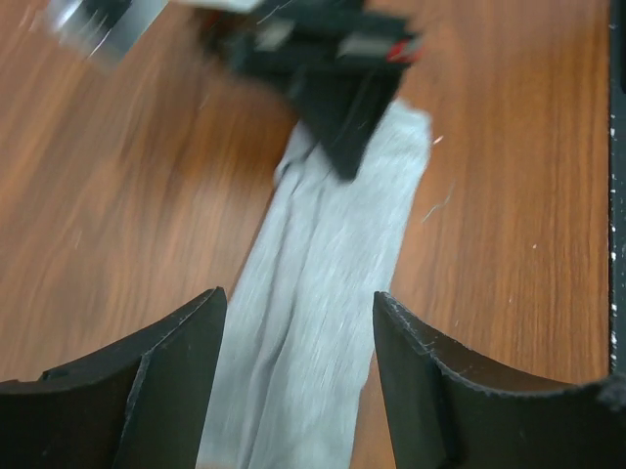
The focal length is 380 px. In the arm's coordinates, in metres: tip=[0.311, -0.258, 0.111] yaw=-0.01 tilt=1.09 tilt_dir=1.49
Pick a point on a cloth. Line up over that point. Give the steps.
Cloth: at (296, 351)
Going straight down, the gripper lands at: (282, 312)
Gap right in the image ≈ 0.009 m
Gap up in the image ≈ -0.024 m
Image right, in the arm's axes = (cos(yaw), sin(yaw)) = (cos(-0.01), sin(-0.01)) = (1.000, -0.010)
Image up, in the arm's axes = (-sin(yaw), cos(yaw)) = (0.010, 1.000)
Move = gap right · image right + gap up · image up = 0.009 · (1.000, -0.010) + (-0.024) · (0.010, 1.000) = (0.009, -0.024) m
New position = tip + move = (0.311, -0.258) + (0.009, -0.024) = (0.320, -0.282) m
Length of the move = √(0.009² + (-0.024)²) = 0.026 m
Lined up before the move (within 0.02 m)? 0.026 ≥ 0.02, so no
